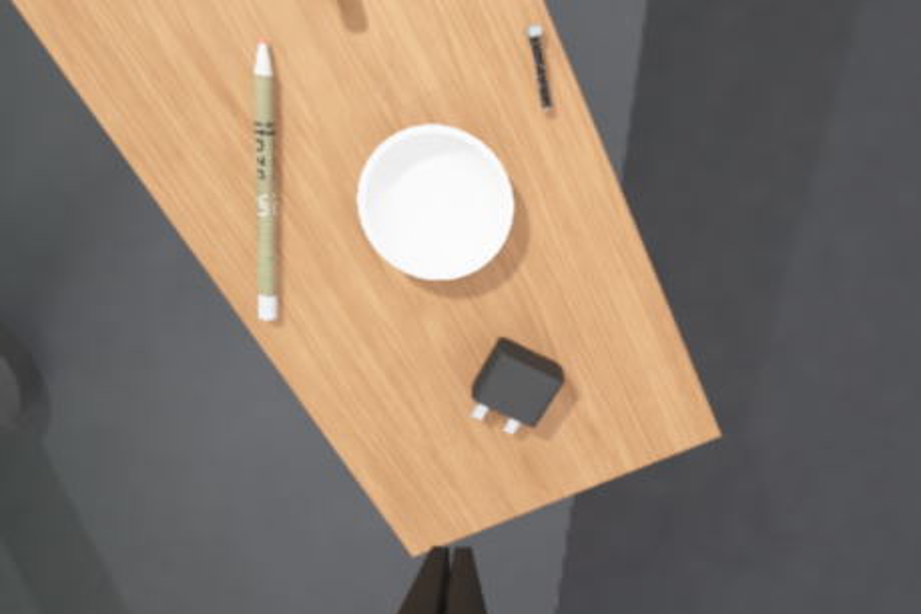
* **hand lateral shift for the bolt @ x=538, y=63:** Right by 0.9 inches
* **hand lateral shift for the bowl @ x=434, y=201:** Left by 1.2 inches
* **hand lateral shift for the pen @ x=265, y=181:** Left by 4.7 inches
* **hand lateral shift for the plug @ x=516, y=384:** Right by 0.5 inches
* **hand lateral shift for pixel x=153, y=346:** Left by 8.1 inches
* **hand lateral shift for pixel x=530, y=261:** Right by 0.8 inches
